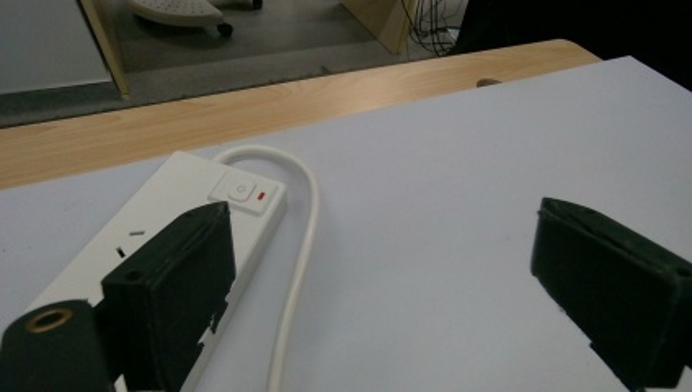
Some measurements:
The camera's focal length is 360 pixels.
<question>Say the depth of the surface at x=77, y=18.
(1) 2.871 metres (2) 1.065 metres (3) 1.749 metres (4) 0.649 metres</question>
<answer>2</answer>
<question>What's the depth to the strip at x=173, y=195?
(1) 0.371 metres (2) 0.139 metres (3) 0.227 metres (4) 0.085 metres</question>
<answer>3</answer>
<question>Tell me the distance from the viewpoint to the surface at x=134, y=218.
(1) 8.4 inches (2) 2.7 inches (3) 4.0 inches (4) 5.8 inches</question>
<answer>1</answer>
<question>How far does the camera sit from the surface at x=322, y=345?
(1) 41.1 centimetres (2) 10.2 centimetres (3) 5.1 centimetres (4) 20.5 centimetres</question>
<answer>4</answer>
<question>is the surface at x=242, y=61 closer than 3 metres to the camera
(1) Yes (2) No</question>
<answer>1</answer>
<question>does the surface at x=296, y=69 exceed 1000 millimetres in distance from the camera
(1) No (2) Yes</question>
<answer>2</answer>
